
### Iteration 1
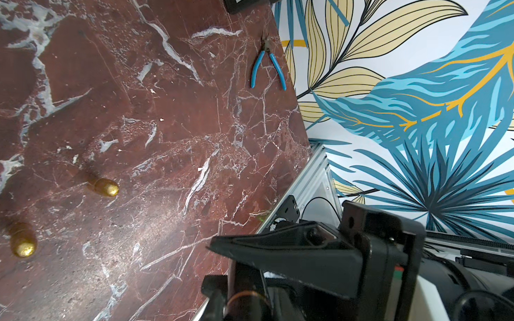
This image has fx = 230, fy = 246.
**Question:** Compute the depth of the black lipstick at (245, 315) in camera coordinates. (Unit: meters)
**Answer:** In this image, the depth of the black lipstick at (245, 315) is roughly 0.084 m.

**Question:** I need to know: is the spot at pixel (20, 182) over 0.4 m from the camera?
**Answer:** No

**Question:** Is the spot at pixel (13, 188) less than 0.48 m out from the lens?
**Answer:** Yes


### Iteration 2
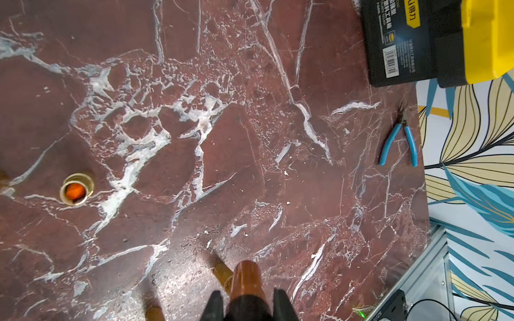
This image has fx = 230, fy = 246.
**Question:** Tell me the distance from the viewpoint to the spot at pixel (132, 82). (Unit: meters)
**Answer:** The depth of the spot at pixel (132, 82) is 0.221 m.

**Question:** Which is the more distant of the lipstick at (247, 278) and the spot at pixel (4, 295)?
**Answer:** Between the lipstick at (247, 278) and the spot at pixel (4, 295), the greater distance from the camera belongs to the spot at pixel (4, 295).

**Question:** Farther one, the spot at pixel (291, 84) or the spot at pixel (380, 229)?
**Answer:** Between the spot at pixel (291, 84) and the spot at pixel (380, 229), the more distant from the lens is the spot at pixel (380, 229).

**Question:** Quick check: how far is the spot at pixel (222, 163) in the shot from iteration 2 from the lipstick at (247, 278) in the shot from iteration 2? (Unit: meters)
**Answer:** A straight line from the spot at pixel (222, 163) in the shot from iteration 2 to the lipstick at (247, 278) in the shot from iteration 2 would be 0.174 m long.

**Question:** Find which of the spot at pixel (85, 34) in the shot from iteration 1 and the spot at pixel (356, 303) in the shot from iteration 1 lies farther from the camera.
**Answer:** Of the spot at pixel (85, 34) in the shot from iteration 1 and the spot at pixel (356, 303) in the shot from iteration 1, the one farther from the camera is the spot at pixel (85, 34) in the shot from iteration 1.

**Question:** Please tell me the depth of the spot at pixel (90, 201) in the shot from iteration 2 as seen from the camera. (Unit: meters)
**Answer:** The camera sees the spot at pixel (90, 201) in the shot from iteration 2 at a depth of 0.208 m.

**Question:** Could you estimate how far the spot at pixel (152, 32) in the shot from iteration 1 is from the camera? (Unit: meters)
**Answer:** The distance from the camera to the spot at pixel (152, 32) in the shot from iteration 1 is 0.346 m.

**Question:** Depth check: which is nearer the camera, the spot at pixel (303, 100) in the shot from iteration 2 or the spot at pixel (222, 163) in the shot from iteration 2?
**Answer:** Of the spot at pixel (303, 100) in the shot from iteration 2 and the spot at pixel (222, 163) in the shot from iteration 2, the one in front from the camera's view is the spot at pixel (222, 163) in the shot from iteration 2.

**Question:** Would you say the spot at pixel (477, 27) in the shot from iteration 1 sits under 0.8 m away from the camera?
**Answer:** Yes

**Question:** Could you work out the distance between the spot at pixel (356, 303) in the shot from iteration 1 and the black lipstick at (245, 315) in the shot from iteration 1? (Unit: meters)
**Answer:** Measured in 3D, the distance from the spot at pixel (356, 303) in the shot from iteration 1 to the black lipstick at (245, 315) in the shot from iteration 1 is 0.063 m.

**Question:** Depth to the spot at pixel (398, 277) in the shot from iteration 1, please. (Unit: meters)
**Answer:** The camera is separated from the spot at pixel (398, 277) in the shot from iteration 1 by 0.116 m.

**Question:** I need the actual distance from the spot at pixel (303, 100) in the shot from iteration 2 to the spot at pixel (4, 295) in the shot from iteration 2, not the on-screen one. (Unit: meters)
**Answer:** The 3D distance between the spot at pixel (303, 100) in the shot from iteration 2 and the spot at pixel (4, 295) in the shot from iteration 2 comes to 0.364 m.

